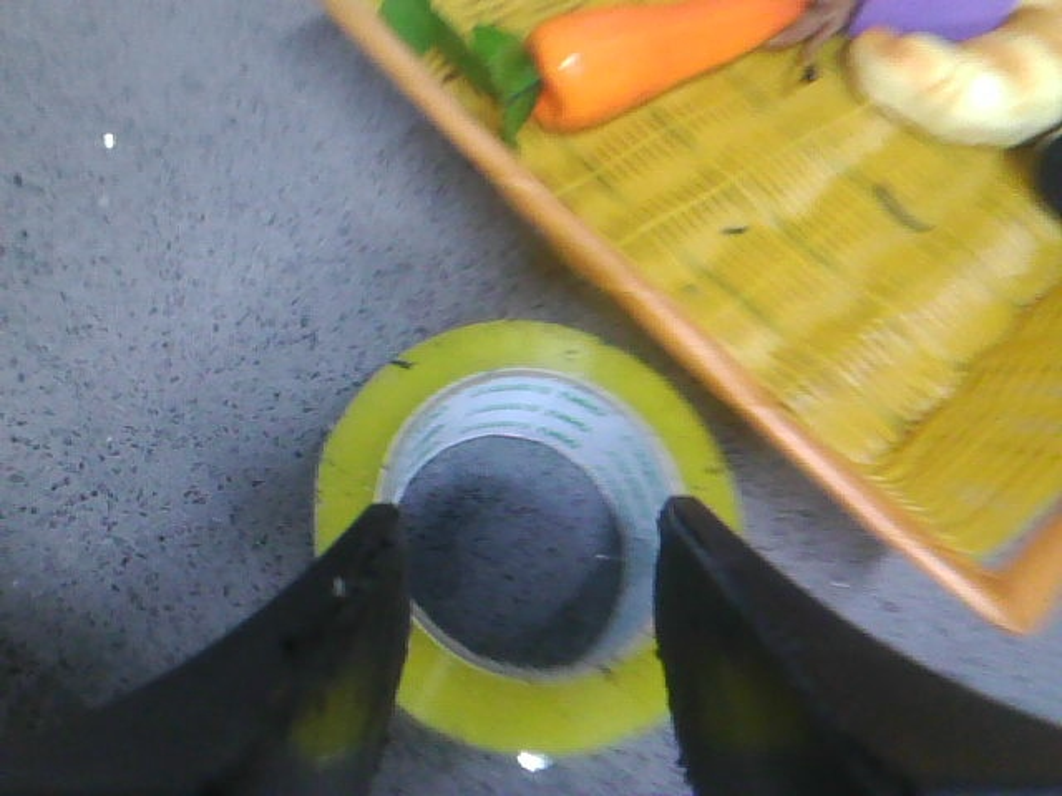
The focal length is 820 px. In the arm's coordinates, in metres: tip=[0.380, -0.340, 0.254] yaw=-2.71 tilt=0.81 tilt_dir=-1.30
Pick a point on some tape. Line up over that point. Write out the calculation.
Tape: at (540, 382)
Going straight down, the gripper lands at: (457, 653)
Offset right in the image ≈ 0.022 m
Offset up in the image ≈ 0.077 m
Image right, in the arm's axes = (cos(yaw), sin(yaw)) = (cos(-2.71), sin(-2.71)) = (-0.908, -0.418)
Image up, in the arm's axes = (-sin(yaw), cos(yaw)) = (0.418, -0.908)
Move = offset right × image right + offset up × image up = 0.022 × (-0.908, -0.418) + 0.077 × (0.418, -0.908) = (0.012, -0.079) m
New position = tip + move = (0.380, -0.340) + (0.012, -0.079) = (0.392, -0.419) m
Distance to move = √(0.012² + (-0.079)²) = 0.080 m
Already lined up (within 0.02 m)? 0.080 ≥ 0.02, so no
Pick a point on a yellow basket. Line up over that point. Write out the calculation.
Yellow basket: at (850, 272)
Going straight down, the gripper lands at: (457, 653)
Offset right in the image ≈ 0.147 m
Offset up in the image ≈ 0.147 m
Image right, in the arm's axes = (cos(yaw), sin(yaw)) = (cos(-2.71), sin(-2.71)) = (-0.908, -0.418)
Image up, in the arm's axes = (-sin(yaw), cos(yaw)) = (0.418, -0.908)
Move = offset right × image right + offset up × image up = 0.147 × (-0.908, -0.418) + 0.147 × (0.418, -0.908) = (-0.072, -0.195) m
New position = tip + move = (0.380, -0.340) + (-0.072, -0.195) = (0.308, -0.535) m
Distance to move = √((-0.072)² + (-0.195)²) = 0.208 m
Already lined up (within 0.02 m)? 0.208 ≥ 0.02, so no
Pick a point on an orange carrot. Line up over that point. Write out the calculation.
Orange carrot: at (606, 58)
Going straight down, the gripper lands at: (457, 653)
Offset right in the image ≈ 0.043 m
Offset up in the image ≈ 0.200 m
Image right, in the arm's axes = (cos(yaw), sin(yaw)) = (cos(-2.71), sin(-2.71)) = (-0.908, -0.418)
Image up, in the arm's axes = (-sin(yaw), cos(yaw)) = (0.418, -0.908)
Move = offset right × image right + offset up × image up = 0.043 × (-0.908, -0.418) + 0.200 × (0.418, -0.908) = (0.045, -0.200) m
New position = tip + move = (0.380, -0.340) + (0.045, -0.200) = (0.425, -0.540) m
Distance to move = √(0.045² + (-0.200)²) = 0.205 m
Already lined up (within 0.02 m)? 0.205 ≥ 0.02, so no
